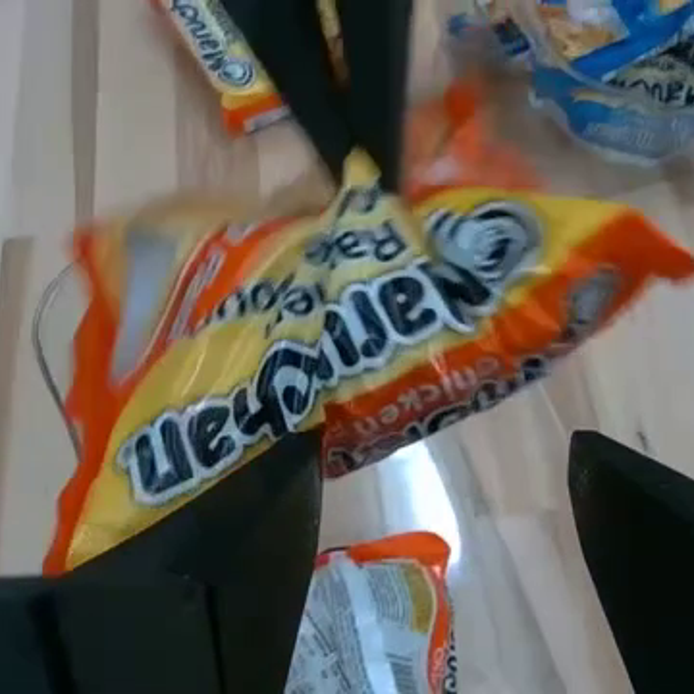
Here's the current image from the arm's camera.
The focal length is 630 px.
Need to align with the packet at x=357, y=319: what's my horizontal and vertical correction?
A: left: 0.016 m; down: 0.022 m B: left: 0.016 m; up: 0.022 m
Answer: B
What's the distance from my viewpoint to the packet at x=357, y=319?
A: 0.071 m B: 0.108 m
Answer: B
